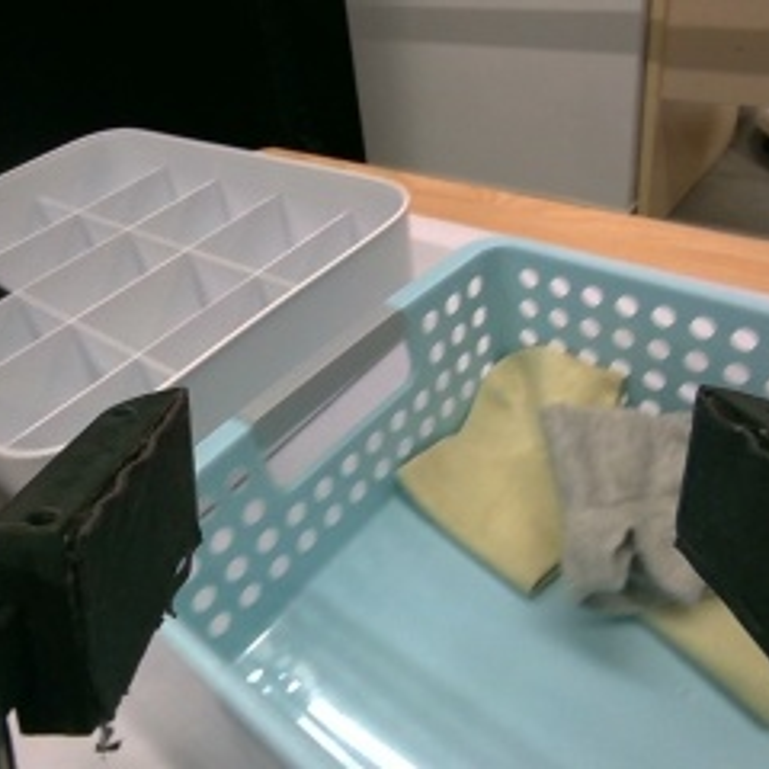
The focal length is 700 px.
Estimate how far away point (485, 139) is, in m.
1.61
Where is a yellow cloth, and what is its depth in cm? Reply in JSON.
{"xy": [703, 632], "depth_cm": 22.8}
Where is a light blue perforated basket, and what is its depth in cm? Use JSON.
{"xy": [370, 648], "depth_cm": 25.4}
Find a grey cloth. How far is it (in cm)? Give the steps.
Position in the image: (613, 446)
Opposite edges: (615, 409), (633, 610)
Size in the image = √((633 - 615)² + (610 - 409)²) = 202 px
Physical size ≈ 7.4 cm
Depth = focal length × physical size / size in the image = 700 × 7.4 / 202 = 25.6 cm
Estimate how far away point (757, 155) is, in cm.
177.9
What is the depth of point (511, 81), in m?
1.49
